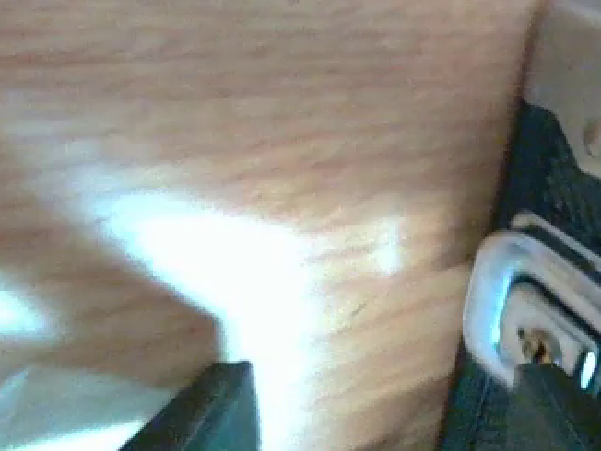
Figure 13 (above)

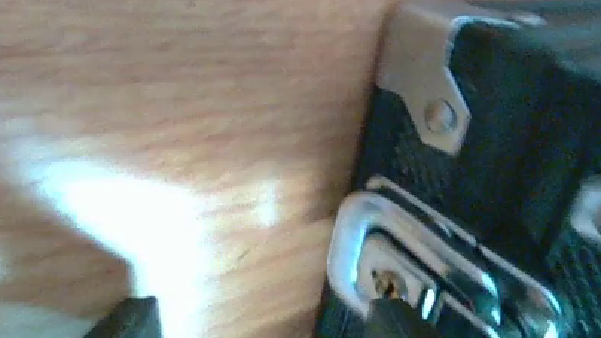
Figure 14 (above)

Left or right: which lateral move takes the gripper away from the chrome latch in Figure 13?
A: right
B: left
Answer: B
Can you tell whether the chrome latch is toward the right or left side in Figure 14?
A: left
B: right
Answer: B
